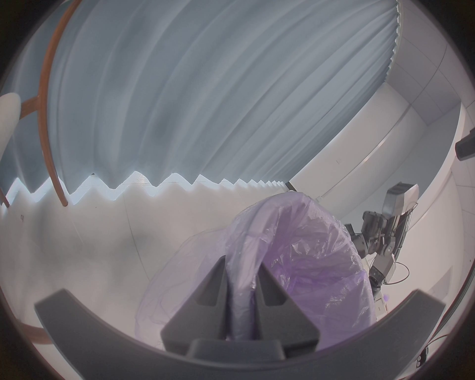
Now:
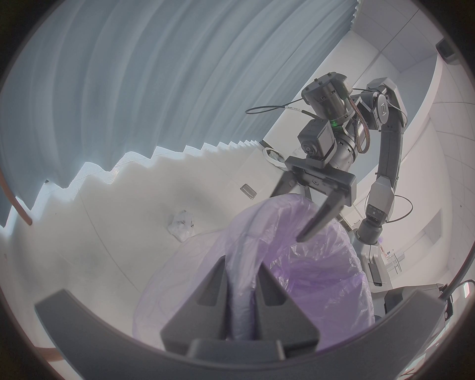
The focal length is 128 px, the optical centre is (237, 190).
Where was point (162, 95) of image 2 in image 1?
[217, 136]
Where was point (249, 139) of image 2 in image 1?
[277, 180]
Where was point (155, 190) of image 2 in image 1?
[191, 213]
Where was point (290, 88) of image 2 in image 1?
[322, 140]
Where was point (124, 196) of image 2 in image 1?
[164, 211]
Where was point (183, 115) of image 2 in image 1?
[229, 154]
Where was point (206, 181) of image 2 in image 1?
[233, 214]
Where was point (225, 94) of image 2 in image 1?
[266, 141]
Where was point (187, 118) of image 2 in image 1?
[231, 157]
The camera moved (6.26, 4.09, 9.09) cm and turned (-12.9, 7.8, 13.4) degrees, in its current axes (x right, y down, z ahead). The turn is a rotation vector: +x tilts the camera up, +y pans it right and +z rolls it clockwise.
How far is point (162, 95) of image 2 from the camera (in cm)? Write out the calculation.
Same point in image 1: (217, 136)
Lens distortion: too large to triangulate
Depth ≈ 38.0 cm
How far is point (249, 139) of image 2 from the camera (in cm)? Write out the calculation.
Same point in image 1: (277, 180)
Lens distortion: small
Corrected for the turn = (277, 180) rotated by (12.9, -7.8, -13.4) degrees = (253, 144)
Parallax in y = 144 - 139 = 5 px, too small to triangulate
Depth ≈ 156.4 cm
